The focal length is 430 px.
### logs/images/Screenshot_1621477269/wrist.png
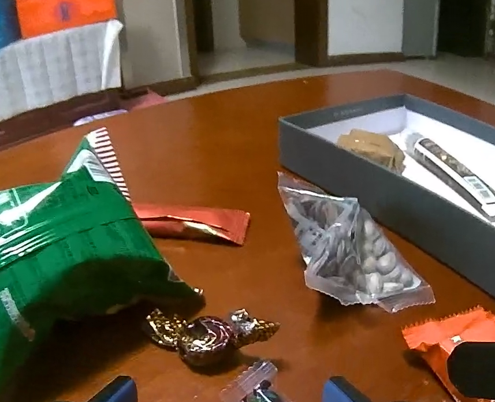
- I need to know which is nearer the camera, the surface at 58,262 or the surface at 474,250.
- the surface at 58,262
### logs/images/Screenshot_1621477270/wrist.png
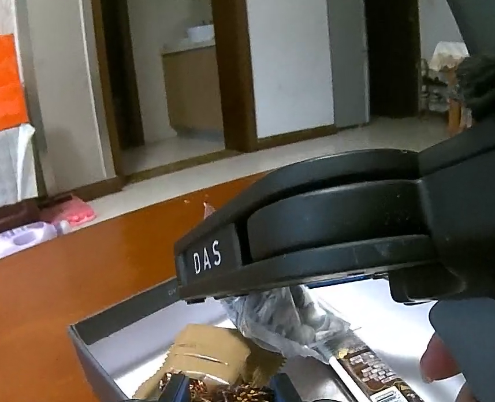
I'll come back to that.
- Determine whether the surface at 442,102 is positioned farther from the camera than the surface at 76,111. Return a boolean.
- true
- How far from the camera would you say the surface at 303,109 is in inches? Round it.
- approx. 130 inches
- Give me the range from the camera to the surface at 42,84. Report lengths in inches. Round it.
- approx. 80 inches
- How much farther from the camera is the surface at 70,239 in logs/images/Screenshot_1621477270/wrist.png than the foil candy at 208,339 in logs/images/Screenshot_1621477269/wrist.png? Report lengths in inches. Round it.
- 11 inches
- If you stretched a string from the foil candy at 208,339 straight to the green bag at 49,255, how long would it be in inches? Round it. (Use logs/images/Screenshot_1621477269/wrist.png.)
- approx. 3 inches
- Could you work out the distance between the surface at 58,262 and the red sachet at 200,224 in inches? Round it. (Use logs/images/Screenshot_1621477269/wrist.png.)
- approx. 5 inches
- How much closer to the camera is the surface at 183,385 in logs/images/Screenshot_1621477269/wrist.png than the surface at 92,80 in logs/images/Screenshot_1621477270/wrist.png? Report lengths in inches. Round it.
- 80 inches
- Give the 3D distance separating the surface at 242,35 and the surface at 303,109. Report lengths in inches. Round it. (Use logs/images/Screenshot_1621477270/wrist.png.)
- approx. 31 inches
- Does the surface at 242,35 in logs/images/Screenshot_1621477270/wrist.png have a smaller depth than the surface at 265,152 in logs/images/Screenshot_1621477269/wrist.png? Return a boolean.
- false
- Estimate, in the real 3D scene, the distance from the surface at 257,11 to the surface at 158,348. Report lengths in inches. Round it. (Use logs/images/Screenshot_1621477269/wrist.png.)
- approx. 154 inches
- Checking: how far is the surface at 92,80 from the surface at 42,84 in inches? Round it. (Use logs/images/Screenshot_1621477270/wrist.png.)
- approx. 11 inches
